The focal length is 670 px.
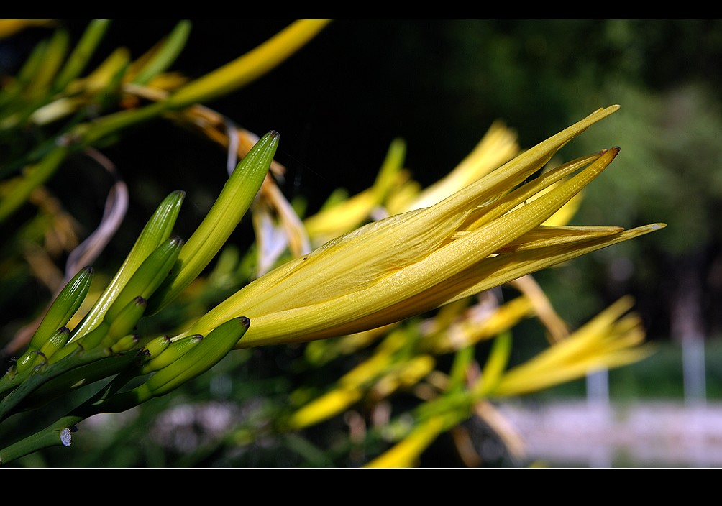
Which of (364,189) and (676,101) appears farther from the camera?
(676,101)

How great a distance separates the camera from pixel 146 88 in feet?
1.14

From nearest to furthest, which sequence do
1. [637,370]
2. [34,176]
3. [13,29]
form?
[34,176], [13,29], [637,370]

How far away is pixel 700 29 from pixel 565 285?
668 mm

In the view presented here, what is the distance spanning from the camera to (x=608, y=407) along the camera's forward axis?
3055 mm

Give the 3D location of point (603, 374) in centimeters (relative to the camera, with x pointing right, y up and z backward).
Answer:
(119, -59, -329)

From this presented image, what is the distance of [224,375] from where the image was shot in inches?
28.1

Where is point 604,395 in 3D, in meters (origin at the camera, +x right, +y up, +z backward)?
(1.13, -0.66, -3.13)

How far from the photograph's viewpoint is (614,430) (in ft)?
8.80

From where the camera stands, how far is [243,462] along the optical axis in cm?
77

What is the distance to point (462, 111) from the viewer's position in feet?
4.70

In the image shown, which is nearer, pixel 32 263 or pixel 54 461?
pixel 32 263

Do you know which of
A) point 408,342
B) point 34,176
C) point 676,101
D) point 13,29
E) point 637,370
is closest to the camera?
point 34,176

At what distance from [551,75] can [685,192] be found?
1221 mm

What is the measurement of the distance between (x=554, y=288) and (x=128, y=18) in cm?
139

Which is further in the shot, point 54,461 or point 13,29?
point 54,461

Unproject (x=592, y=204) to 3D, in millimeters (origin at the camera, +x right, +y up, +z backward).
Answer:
(611, 128, -1778)

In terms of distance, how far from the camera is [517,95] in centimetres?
142

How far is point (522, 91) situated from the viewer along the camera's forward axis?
56.0 inches

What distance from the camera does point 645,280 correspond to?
10.9 ft

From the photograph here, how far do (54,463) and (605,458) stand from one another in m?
1.75

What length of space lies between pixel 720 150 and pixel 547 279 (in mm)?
1300

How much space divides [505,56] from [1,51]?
1.00 metres
